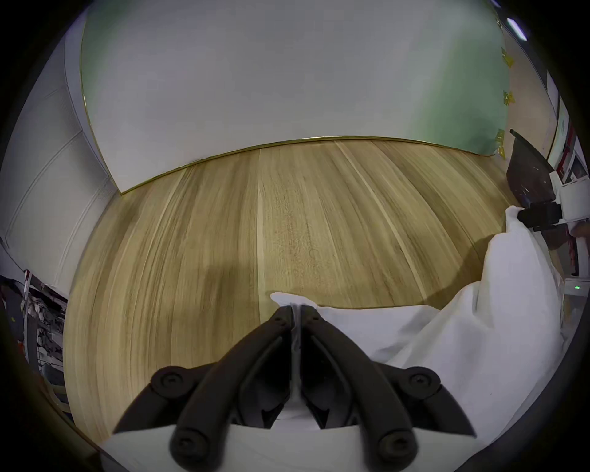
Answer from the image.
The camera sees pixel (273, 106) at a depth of 23.1 centimetres.
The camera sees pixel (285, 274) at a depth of 14.1 centimetres.
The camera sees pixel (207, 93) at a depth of 19.1 centimetres.
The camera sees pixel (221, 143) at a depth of 25.9 centimetres.
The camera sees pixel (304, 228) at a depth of 16.9 centimetres.
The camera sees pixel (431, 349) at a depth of 8.7 centimetres.
